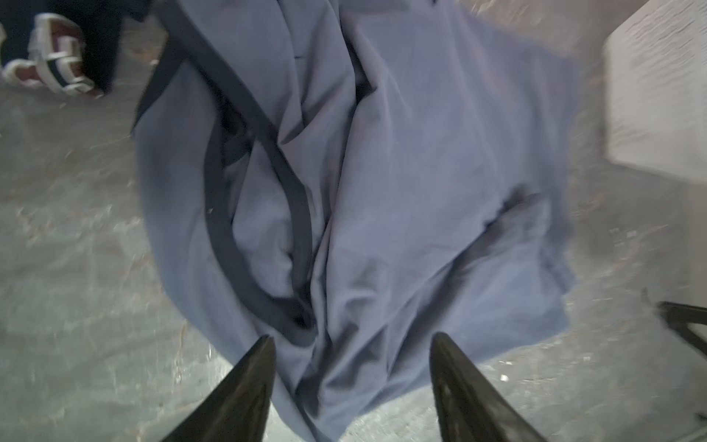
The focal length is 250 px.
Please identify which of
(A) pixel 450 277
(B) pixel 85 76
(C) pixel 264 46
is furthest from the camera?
(A) pixel 450 277

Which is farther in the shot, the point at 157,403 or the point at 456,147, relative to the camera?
the point at 456,147

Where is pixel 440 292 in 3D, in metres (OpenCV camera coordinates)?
(0.096, 0.080, 0.269)

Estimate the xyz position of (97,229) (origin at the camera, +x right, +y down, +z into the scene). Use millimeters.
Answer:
(-188, 11, 182)

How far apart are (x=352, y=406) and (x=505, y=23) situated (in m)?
0.463

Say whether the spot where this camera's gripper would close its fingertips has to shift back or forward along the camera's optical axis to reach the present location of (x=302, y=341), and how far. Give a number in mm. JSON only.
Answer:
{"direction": "forward", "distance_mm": 121}

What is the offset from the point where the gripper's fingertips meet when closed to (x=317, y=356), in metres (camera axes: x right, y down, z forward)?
(-0.031, 0.071, 0.131)

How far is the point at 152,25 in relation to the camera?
199 mm

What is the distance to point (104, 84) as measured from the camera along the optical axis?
187mm

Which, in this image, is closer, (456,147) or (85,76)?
(85,76)

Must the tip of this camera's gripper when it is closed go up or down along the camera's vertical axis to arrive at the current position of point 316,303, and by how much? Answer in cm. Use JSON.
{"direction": "down", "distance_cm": 2.6}

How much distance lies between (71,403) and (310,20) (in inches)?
13.52

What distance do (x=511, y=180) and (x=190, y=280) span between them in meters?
0.362

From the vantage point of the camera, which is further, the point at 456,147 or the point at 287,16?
the point at 456,147

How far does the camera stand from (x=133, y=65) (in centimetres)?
19.3

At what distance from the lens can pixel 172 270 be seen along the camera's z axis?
19.5cm

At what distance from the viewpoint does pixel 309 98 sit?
23.4 cm

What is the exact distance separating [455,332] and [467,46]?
31.7 centimetres

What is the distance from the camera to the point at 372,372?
233mm

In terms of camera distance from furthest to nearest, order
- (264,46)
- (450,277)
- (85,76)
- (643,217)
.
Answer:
(643,217) > (450,277) > (264,46) > (85,76)

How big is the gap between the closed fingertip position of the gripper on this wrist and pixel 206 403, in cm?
4.8

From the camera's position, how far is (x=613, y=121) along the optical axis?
36.5 centimetres

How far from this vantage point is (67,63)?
0.159 metres

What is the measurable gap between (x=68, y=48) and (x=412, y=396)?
15.07 inches

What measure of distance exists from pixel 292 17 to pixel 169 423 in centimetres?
33.9

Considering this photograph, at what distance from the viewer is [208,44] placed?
206mm

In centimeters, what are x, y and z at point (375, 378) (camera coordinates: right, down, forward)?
(2.1, 14.6, 23.4)
